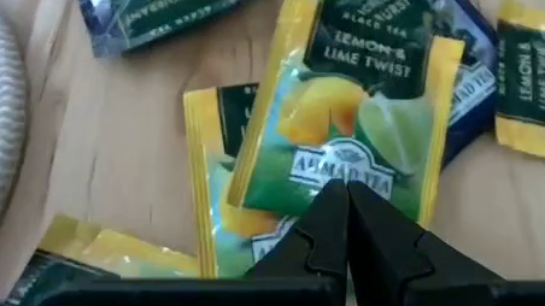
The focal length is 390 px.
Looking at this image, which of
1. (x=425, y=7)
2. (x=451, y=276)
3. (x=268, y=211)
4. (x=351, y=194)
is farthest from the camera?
(x=425, y=7)

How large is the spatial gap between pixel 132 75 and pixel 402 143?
4.04 inches

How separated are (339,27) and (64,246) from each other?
0.381ft

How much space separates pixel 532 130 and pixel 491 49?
0.116ft

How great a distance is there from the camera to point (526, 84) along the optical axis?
13.7 cm

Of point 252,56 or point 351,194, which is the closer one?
point 351,194

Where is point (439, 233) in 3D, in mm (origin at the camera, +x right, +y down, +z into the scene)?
(56, 27, 126)

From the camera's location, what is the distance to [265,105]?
0.432 feet

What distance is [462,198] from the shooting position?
0.129m

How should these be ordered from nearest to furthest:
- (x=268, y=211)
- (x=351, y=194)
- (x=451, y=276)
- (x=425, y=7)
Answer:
(x=451, y=276)
(x=351, y=194)
(x=268, y=211)
(x=425, y=7)

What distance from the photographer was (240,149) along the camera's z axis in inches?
5.15

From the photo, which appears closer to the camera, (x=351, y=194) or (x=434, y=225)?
(x=351, y=194)

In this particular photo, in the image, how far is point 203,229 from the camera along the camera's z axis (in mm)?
126

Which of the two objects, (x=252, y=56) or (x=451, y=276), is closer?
(x=451, y=276)

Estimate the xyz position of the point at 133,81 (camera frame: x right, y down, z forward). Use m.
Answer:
(-0.052, -0.027, 0.151)

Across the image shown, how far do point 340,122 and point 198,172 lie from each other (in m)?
0.050

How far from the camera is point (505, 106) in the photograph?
0.134 meters

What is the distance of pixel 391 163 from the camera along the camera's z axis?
0.124 m

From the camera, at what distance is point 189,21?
0.151 m

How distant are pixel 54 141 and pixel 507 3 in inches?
7.30

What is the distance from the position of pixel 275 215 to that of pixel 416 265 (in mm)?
66

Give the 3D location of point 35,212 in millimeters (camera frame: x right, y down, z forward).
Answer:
(-76, 19, 137)

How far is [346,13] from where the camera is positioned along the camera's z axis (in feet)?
0.462
